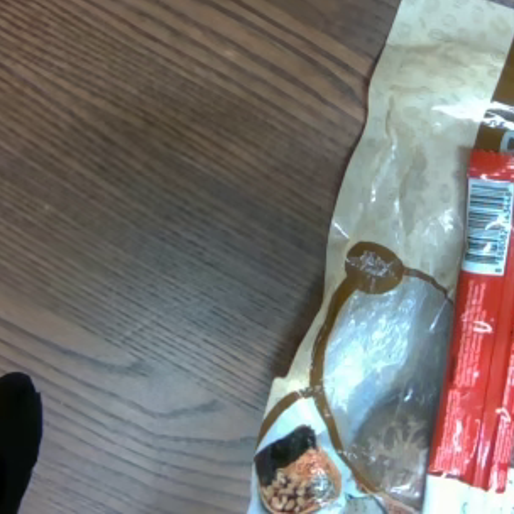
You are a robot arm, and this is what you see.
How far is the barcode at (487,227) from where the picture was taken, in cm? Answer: Roughly 18.9 centimetres from the viewpoint.
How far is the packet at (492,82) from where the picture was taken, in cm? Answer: Roughly 19.7 centimetres from the viewpoint.
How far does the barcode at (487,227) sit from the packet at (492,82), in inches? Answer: About 2.1 inches.
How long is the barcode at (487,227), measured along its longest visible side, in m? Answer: Looks like 0.032 metres.
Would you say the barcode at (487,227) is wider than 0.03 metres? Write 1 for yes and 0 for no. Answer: 0
